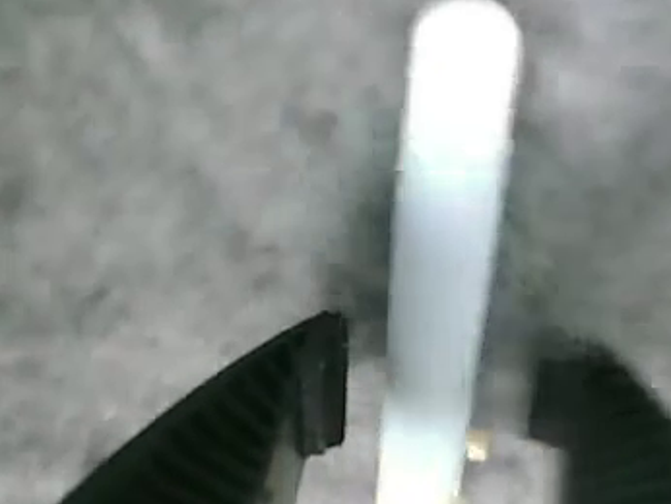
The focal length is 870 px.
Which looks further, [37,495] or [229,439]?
[37,495]

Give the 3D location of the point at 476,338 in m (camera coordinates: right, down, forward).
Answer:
(0.018, 0.011, 0.110)

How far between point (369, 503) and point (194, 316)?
0.139ft

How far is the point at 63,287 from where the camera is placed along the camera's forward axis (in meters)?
0.122

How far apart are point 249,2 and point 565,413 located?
0.062m

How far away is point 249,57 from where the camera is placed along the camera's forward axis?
0.101 m

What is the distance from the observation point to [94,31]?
10.2cm

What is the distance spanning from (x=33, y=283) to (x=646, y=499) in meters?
0.082

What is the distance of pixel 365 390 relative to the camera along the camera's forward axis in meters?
0.127

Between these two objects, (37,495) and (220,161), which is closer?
(220,161)

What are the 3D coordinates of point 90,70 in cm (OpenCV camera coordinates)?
(-2.8, -2.1, 10.5)

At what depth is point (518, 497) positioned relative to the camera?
0.135m

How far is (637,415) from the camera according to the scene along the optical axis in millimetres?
104

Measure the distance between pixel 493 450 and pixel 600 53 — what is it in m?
0.063

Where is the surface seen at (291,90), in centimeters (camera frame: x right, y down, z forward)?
(-0.5, -1.9, 10.3)

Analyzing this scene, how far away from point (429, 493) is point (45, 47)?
0.076 m

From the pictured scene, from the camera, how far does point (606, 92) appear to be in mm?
98

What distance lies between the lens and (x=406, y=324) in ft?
0.355

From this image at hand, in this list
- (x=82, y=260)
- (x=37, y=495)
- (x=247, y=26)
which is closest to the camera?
(x=247, y=26)

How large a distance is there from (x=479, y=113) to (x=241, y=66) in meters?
0.030

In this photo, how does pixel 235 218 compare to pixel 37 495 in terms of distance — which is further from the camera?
pixel 37 495

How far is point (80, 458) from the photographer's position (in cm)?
14.0

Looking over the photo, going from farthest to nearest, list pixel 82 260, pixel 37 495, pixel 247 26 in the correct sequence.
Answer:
pixel 37 495 > pixel 82 260 > pixel 247 26
